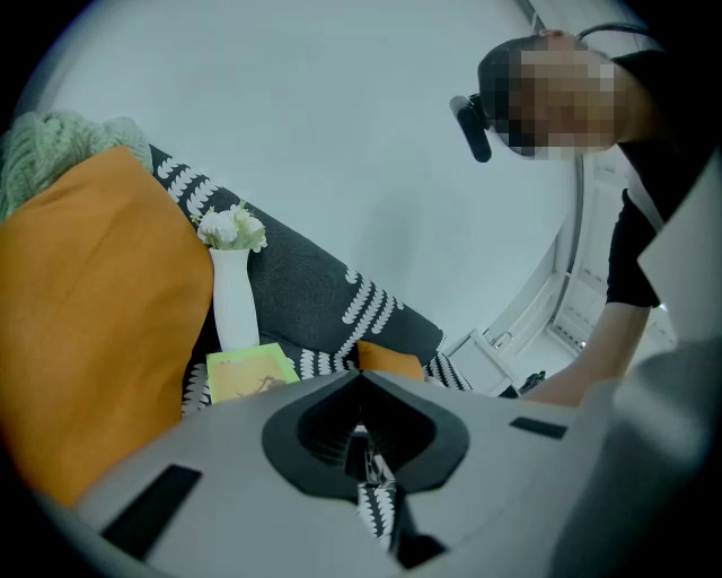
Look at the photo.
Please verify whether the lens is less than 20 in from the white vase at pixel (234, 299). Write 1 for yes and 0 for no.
1
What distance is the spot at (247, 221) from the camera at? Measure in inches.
Close to 9.9 in.
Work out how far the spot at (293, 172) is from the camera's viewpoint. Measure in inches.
15.1 in, roughly.
